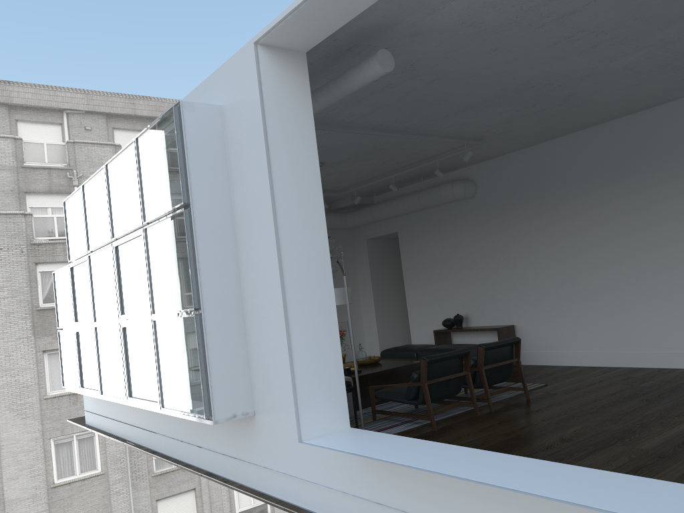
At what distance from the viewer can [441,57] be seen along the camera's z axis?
16.1 feet

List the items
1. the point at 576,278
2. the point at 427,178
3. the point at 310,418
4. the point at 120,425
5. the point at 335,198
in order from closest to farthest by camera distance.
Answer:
the point at 310,418, the point at 120,425, the point at 576,278, the point at 427,178, the point at 335,198

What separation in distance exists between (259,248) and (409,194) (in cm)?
641

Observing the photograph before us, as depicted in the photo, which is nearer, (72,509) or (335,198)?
(335,198)

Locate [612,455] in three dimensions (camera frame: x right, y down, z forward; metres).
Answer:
(1.94, 1.43, 4.24)

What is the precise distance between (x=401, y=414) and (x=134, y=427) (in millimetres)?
3049

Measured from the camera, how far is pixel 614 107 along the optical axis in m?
7.11

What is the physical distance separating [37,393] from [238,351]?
11320 millimetres

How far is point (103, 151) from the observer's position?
15.1m

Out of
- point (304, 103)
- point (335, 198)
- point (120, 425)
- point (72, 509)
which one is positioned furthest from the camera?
point (72, 509)

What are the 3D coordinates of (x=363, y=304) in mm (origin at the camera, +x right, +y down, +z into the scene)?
(441, 970, 12031)

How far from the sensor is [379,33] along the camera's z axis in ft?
14.2

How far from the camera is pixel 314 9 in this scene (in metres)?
3.11

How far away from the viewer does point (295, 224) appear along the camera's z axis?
3432mm

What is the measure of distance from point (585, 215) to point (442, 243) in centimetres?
268

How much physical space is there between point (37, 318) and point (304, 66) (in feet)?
40.9

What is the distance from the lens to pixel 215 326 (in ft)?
14.1

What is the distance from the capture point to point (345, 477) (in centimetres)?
355

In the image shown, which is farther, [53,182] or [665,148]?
[53,182]

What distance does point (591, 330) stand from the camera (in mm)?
8132

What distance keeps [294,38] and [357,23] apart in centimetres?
86

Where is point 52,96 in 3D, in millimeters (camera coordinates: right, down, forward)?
(-7109, -3927, 14542)
